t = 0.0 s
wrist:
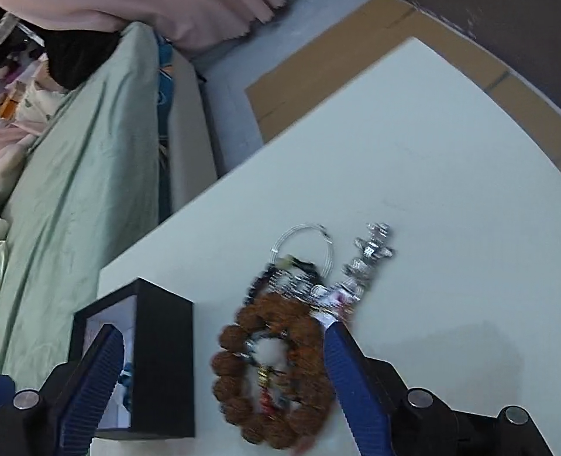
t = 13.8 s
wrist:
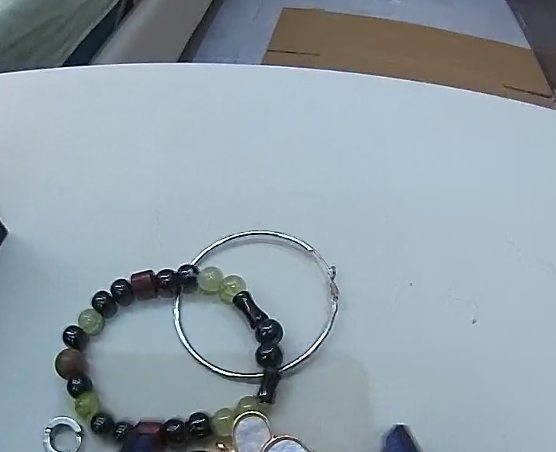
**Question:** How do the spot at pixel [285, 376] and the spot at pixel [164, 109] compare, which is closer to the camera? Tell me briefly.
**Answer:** The spot at pixel [285, 376], by the look of it.

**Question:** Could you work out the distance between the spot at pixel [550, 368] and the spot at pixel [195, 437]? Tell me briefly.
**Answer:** Looks like 11.1 centimeters.

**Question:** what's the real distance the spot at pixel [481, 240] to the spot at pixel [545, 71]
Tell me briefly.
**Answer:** Just about 113.2 centimeters.

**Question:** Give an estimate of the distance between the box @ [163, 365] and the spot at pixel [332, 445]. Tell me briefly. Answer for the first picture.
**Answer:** ~13.3 centimeters

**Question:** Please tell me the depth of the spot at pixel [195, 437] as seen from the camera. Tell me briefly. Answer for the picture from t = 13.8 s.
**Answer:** About 11.7 centimeters.

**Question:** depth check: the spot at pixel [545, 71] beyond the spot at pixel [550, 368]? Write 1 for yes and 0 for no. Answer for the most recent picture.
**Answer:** 1

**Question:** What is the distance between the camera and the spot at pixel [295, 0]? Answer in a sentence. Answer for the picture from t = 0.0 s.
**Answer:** It's 147.6 centimeters away.

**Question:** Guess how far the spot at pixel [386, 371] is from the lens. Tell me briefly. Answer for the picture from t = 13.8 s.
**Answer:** Approximately 12.9 centimeters.

